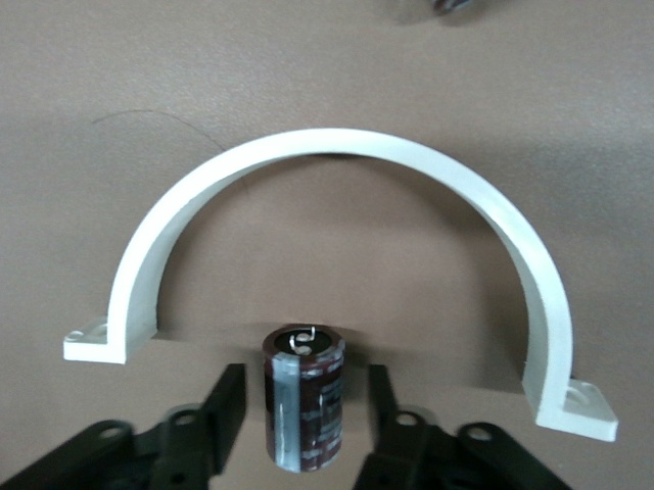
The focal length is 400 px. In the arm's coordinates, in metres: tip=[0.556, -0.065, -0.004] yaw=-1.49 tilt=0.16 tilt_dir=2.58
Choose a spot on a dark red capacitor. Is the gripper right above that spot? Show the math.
Dark red capacitor: pixel (304, 400)
Spot straight below the gripper: (305, 399)
Error right in the picture: about 0.003 m
Error up in the picture: about 0.016 m
Picture right, in the arm's axes = (cos(yaw), sin(yaw)) = (cos(-1.49), sin(-1.49)) = (0.081, -0.997)
Picture up, in the arm's axes = (-sin(yaw), cos(yaw)) = (0.997, 0.081)
Move = error right * picture right + error up * picture up = 0.003 * (0.081, -0.997) + 0.016 * (0.997, 0.081) = (0.016, -0.002) m
Target = tip + move = (0.556, -0.065) + (0.016, -0.002) = (0.572, -0.067) m
Length of the move = sqrt(0.016^2 + (-0.002)^2) = 0.016 m
Lined up (within 0.02 m)? 0.016 < 0.02, so yes
